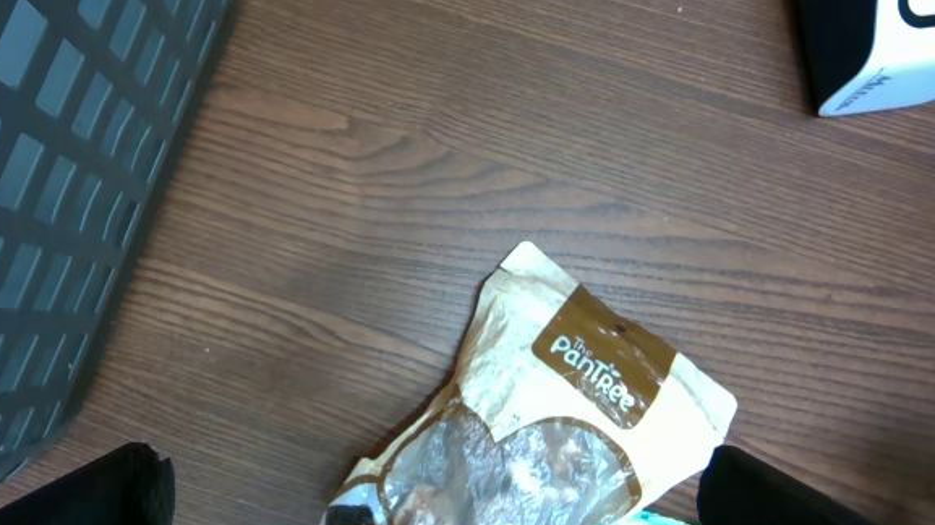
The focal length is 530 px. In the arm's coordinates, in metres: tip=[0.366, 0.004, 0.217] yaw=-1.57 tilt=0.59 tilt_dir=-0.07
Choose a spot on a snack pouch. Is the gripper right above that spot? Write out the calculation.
Snack pouch: pixel (576, 417)
Spot straight below the gripper: (398, 393)
Gap right in the image: about 0.096 m
Gap up in the image: about -0.010 m
Image right, in the arm's axes = (cos(yaw), sin(yaw)) = (cos(-1.57), sin(-1.57)) = (0.001, -1.000)
Image up, in the arm's axes = (-sin(yaw), cos(yaw)) = (1.000, 0.001)
Move = gap right * image right + gap up * image up = 0.096 * (0.001, -1.000) + (-0.010) * (1.000, 0.001) = (-0.010, -0.096) m
Goal = tip + move = (0.366, 0.004) + (-0.010, -0.096) = (0.356, -0.092) m
Distance to move = sqrt((-0.010)^2 + (-0.096)^2) = 0.097 m
Lined up (within 0.02 m)? 0.097 >= 0.02, so no
